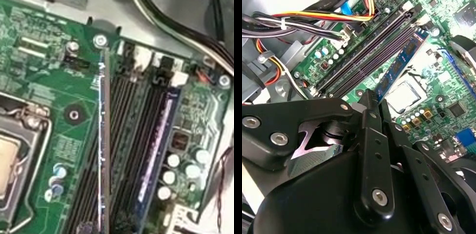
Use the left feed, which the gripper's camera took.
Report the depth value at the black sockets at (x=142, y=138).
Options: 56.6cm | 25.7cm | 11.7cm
25.7cm
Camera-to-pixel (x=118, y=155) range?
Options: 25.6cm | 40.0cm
25.6cm
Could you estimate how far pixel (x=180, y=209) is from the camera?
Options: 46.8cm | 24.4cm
24.4cm
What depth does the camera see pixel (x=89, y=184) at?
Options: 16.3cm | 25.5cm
25.5cm
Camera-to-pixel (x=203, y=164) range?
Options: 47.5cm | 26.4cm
26.4cm
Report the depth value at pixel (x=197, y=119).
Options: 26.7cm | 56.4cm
26.7cm
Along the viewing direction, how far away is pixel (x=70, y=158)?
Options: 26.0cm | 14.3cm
26.0cm
